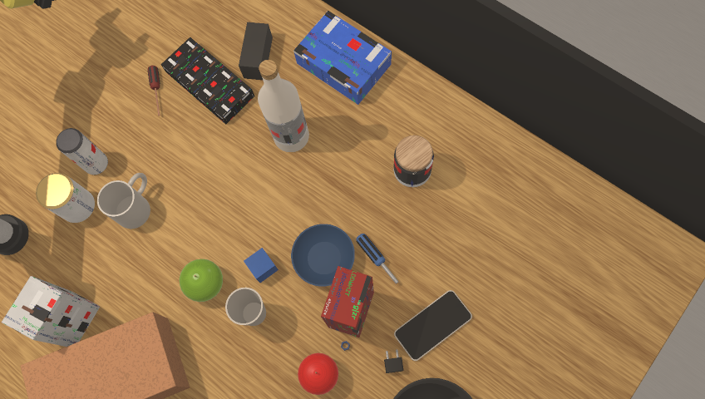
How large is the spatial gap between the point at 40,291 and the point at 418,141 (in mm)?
740

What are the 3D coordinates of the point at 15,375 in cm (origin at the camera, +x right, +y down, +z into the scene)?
(-65.6, 34.2, 132.7)

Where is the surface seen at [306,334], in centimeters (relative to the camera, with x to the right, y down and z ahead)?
(-9.0, 26.2, 132.4)

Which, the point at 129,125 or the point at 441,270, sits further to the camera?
the point at 129,125

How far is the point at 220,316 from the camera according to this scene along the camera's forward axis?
4.404 ft

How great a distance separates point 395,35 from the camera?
147.4 centimetres

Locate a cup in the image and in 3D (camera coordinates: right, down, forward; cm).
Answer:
(245, 307), at (-21.0, 21.2, 134.1)

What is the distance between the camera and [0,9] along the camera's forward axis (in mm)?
1579

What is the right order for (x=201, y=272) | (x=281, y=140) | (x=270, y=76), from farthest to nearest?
(x=281, y=140) > (x=201, y=272) > (x=270, y=76)

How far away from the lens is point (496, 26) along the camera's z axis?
1199 mm

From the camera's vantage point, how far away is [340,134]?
1.45 meters

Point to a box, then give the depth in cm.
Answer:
(50, 313), 119.3 cm

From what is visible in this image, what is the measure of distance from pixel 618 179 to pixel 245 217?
75.9 centimetres

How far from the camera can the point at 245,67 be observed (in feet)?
4.74

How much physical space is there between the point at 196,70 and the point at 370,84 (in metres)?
0.38

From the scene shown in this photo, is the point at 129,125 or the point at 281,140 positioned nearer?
the point at 281,140

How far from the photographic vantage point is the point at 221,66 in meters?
1.47

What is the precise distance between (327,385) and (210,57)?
28.87 inches

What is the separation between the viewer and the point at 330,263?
1.36 metres
